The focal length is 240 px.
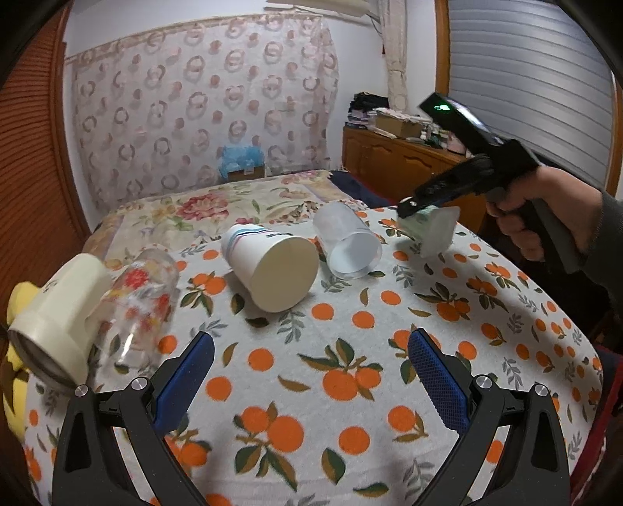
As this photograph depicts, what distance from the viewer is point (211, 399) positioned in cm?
14.5

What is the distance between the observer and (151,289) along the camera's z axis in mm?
169

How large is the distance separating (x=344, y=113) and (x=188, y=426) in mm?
2412

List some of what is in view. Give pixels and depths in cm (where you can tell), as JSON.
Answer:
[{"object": "cream mug", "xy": [58, 311]}, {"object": "white paper cup", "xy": [273, 269], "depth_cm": 18.9}, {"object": "clear plastic cup", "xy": [351, 245]}, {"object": "flower-print glass", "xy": [136, 304]}, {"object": "orange-print cloth", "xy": [351, 323], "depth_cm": 20.8}]

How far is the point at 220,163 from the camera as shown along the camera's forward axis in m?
1.783

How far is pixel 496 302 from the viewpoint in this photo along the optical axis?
223 mm

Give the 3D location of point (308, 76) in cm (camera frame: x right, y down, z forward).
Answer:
(-2.4, -160.5, 157.1)

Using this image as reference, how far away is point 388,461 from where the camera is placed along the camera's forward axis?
4.39 inches

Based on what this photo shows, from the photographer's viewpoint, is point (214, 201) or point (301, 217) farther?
point (214, 201)

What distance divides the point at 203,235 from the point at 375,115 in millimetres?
1654

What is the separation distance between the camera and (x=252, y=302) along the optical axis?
0.738ft

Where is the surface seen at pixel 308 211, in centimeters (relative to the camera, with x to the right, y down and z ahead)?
(-1.2, -20.4, 91.0)

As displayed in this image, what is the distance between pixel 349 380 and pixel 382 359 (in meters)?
0.034

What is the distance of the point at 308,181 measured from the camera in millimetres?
1322

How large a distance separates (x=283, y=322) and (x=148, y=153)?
2016 mm

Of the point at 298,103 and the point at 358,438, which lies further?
the point at 298,103

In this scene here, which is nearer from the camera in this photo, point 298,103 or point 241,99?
point 241,99

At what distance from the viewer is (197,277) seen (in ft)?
0.825
